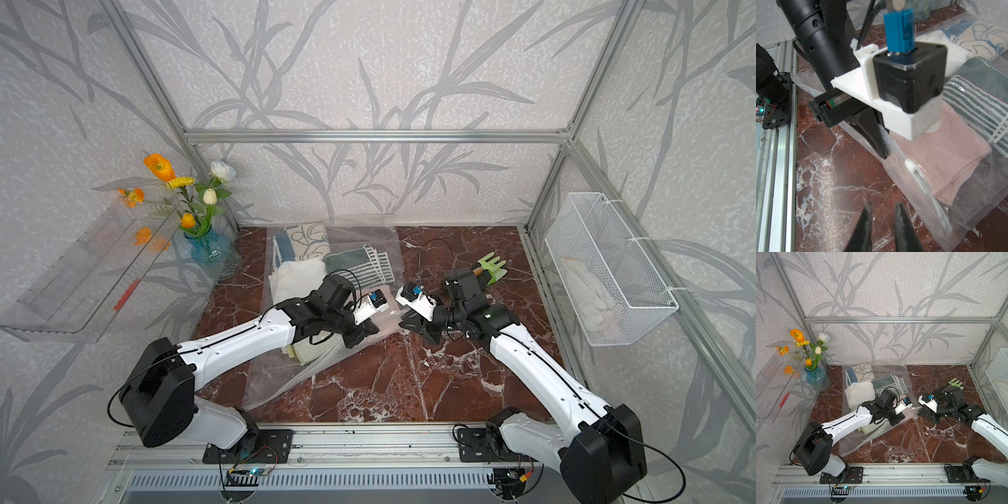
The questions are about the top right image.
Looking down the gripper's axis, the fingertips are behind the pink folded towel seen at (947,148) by 16.7 cm.
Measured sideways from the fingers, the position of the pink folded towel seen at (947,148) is 12.3 cm right.
